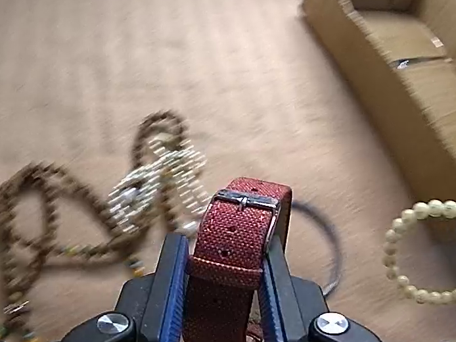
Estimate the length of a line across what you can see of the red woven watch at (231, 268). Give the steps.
True size: about 2.0 cm
Edge pixels: (189, 258), (261, 276)
Size in pixels = sqrt((261 - 189)^2 + (276 - 258)^2) = 74 px
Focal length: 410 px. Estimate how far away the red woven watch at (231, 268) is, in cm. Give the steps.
Depth = focal length * true size / size in pixels = 410 * 2.0 / 74 = 11.1 cm
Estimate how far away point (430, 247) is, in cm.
25.9
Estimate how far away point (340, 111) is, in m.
0.312
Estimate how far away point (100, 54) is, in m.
0.297
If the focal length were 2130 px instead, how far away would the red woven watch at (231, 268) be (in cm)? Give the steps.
Depth = focal length * true size / size in pixels = 2130 * 2.0 / 74 = 57.6 cm
